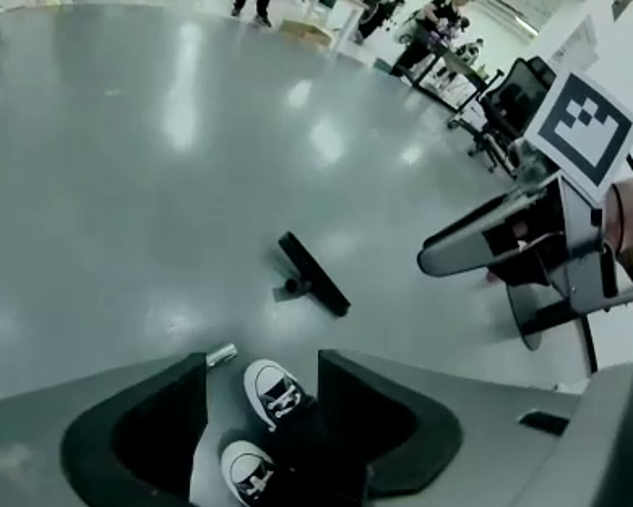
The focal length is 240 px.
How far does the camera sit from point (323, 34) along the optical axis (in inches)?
77.04

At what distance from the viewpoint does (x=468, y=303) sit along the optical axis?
1042mm

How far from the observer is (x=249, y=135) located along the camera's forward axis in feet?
2.61

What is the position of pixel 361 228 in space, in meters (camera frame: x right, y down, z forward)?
(0.156, -0.086, 0.866)

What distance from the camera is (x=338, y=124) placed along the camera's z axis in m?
1.13

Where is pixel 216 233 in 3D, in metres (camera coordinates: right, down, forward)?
(-0.250, -0.050, 0.585)

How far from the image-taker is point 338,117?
116.7 cm

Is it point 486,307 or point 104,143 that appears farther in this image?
point 486,307

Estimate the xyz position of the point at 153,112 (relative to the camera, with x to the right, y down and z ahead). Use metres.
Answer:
(-0.531, -0.479, 0.632)

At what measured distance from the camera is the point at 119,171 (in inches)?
19.72

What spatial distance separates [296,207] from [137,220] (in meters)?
0.46

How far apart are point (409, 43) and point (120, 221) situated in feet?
10.79

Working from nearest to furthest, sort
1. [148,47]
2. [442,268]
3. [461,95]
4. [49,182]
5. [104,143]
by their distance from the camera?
[442,268]
[49,182]
[104,143]
[148,47]
[461,95]

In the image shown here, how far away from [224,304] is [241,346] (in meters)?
0.10

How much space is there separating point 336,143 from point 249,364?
93.0cm

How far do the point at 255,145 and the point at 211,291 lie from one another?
542mm

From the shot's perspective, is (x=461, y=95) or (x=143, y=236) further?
(x=461, y=95)

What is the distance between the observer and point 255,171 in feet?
2.42

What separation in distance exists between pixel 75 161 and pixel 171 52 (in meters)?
0.82

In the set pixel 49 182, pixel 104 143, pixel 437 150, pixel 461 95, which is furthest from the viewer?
pixel 461 95

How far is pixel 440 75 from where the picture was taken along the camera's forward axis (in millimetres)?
2643

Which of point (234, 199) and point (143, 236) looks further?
point (234, 199)

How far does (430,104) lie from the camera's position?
238.8 cm
